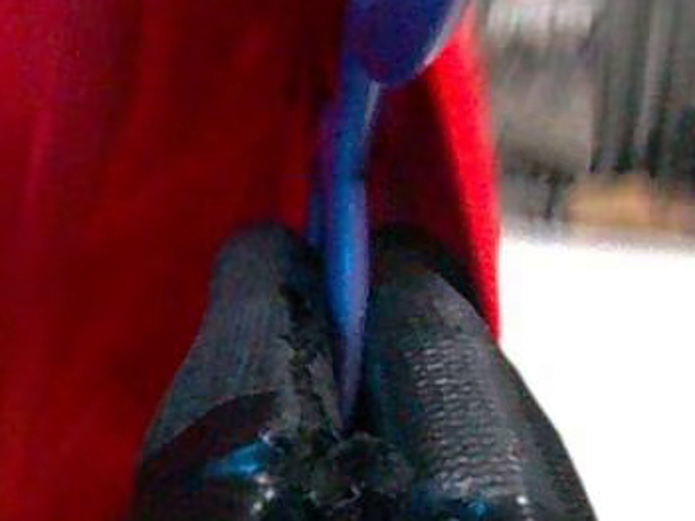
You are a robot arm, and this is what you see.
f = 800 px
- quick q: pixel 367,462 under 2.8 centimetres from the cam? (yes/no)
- No
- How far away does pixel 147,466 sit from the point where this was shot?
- 6.3 centimetres
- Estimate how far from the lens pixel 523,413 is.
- 6.6 centimetres
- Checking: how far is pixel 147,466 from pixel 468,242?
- 4.2 centimetres
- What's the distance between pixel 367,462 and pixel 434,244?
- 2.9 centimetres
